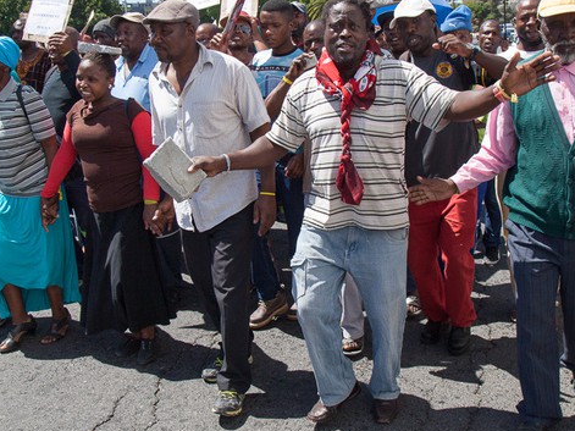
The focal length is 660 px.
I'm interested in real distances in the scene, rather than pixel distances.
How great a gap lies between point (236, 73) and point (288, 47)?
1.65 m

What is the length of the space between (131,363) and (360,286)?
1.89 m

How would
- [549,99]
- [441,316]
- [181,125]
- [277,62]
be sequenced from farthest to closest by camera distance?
1. [277,62]
2. [441,316]
3. [181,125]
4. [549,99]

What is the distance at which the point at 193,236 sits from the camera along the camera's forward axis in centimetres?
383

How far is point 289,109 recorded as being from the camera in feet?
11.2

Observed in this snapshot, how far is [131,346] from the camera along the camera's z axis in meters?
4.63

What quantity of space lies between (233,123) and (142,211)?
1.00 metres

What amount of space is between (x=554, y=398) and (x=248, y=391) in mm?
1693

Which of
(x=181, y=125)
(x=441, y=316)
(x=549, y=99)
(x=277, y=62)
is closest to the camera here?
(x=549, y=99)

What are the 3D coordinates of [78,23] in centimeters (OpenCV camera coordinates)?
(-1639, -1507, 5181)

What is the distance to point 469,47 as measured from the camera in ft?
13.0

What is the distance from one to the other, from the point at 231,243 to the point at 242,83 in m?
0.91

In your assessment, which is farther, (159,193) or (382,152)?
(159,193)

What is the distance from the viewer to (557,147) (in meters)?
3.10

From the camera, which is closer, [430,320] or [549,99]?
[549,99]

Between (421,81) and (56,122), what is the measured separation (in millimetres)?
3456

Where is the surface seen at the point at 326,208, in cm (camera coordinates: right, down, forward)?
(19, -4, 328)

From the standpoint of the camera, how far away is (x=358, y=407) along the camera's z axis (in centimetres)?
369

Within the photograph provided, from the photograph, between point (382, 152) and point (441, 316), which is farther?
point (441, 316)

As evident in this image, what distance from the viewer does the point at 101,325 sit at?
4466 millimetres

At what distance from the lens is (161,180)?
3.32 m

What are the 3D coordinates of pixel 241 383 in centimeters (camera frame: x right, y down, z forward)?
(-26, 93, 373)

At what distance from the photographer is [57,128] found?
18.1 ft
